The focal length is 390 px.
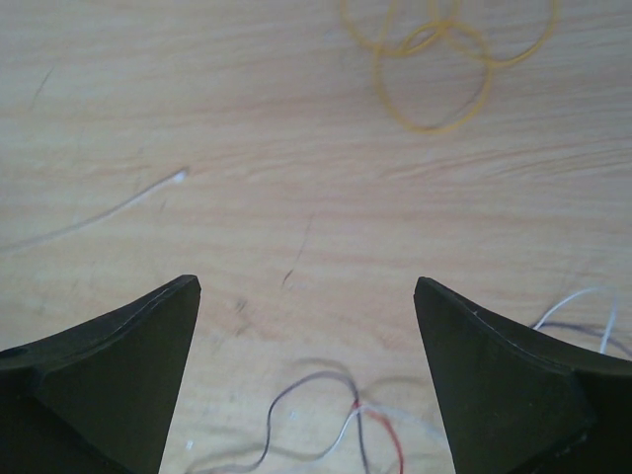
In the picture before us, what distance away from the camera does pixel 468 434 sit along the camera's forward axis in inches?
3.93

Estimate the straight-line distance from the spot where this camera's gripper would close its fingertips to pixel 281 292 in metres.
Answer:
0.15

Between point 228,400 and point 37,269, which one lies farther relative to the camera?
point 37,269

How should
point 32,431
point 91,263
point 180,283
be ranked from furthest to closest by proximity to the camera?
1. point 91,263
2. point 180,283
3. point 32,431

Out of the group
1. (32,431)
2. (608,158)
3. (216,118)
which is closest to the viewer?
(32,431)

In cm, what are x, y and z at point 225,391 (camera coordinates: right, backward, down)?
(-7.3, -30.5, 12.0)

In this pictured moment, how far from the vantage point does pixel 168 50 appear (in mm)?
307

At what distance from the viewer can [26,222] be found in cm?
34.1

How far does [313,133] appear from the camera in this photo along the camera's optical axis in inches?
11.18

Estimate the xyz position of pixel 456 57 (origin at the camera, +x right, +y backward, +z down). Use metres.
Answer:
(0.094, -0.260, -0.123)

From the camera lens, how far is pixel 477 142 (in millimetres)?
260

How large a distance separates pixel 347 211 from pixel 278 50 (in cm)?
13.1

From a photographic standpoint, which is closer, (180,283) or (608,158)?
(180,283)

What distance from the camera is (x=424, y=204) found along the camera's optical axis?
26.9 centimetres

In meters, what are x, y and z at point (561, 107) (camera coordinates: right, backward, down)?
(0.157, -0.248, -0.085)

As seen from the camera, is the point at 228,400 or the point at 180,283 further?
the point at 228,400

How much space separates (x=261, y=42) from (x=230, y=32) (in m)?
0.03

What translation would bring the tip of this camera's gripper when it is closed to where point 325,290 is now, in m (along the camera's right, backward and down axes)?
(0.011, -0.137, 0.020)

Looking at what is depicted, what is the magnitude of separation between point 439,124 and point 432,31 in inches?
2.54

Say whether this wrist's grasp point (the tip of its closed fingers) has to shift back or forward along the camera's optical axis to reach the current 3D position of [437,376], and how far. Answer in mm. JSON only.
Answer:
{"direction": "back", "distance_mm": 23}

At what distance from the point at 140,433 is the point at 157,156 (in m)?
0.26

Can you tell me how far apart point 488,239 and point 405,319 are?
0.08 meters

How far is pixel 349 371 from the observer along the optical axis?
0.930 ft

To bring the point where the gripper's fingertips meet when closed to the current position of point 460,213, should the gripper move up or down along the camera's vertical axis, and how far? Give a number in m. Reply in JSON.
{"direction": "up", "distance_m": 0.035}

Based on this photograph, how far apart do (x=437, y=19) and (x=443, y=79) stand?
4.1cm

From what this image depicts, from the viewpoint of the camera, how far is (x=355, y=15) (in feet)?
0.90

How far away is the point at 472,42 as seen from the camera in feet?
0.85
